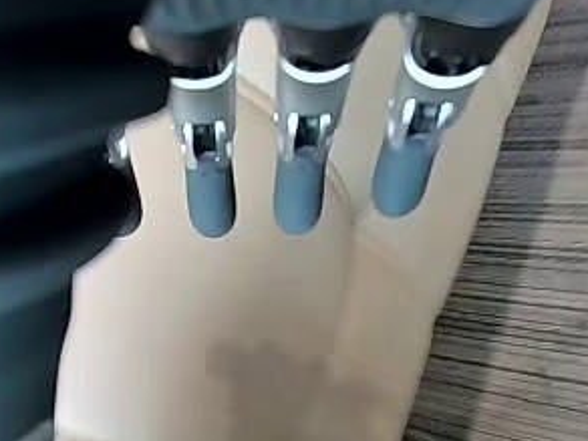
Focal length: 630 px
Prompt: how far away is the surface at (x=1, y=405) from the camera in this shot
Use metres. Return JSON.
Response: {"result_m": 0.055}

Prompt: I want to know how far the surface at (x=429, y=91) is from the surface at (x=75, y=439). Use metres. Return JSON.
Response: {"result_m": 0.185}

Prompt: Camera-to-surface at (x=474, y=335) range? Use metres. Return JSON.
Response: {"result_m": 0.590}

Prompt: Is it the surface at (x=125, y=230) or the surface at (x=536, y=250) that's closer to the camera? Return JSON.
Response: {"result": "surface at (x=125, y=230)"}

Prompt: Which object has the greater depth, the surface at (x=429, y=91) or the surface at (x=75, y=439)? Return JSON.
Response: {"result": "surface at (x=75, y=439)"}

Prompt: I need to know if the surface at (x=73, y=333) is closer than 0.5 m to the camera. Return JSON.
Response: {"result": true}

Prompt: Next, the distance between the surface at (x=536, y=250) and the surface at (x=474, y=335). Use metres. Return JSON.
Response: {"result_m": 0.091}

